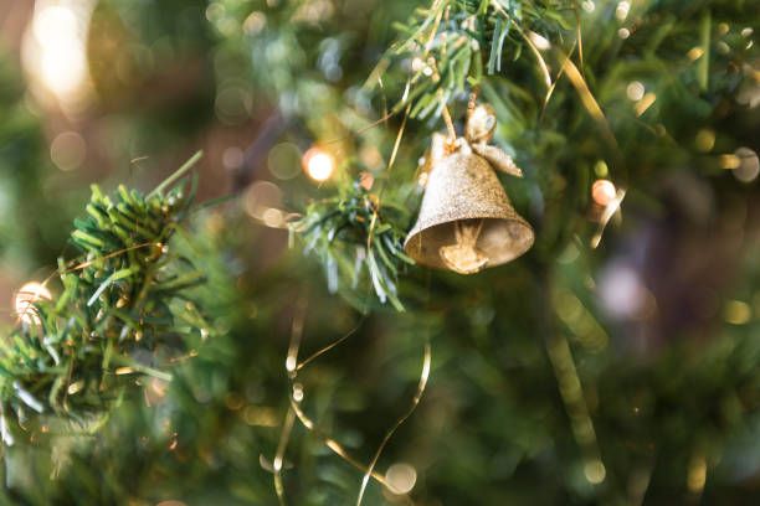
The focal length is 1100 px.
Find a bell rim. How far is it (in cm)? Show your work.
Location: (499, 262)
Endpoints: (404, 247), (534, 233)
Size in pixels = √((534 - 404)² + (247 - 233)²) = 131 px
Real size ≈ 3.5 cm
Depth = focal length · real size / size in pixels = 1100 · 3.5 / 131 = 29.4 cm
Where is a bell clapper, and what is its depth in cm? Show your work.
Location: (465, 248)
Endpoints: (461, 273), (468, 220)
Size in pixels = √((468 - 461)² + (273 - 220)²) = 53 px
Real size ≈ 1.5 cm
Depth = focal length · real size / size in pixels = 1100 · 1.5 / 53 = 31.1 cm
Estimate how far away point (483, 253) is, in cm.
30.8
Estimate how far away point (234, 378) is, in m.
0.389
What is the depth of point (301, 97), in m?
0.380
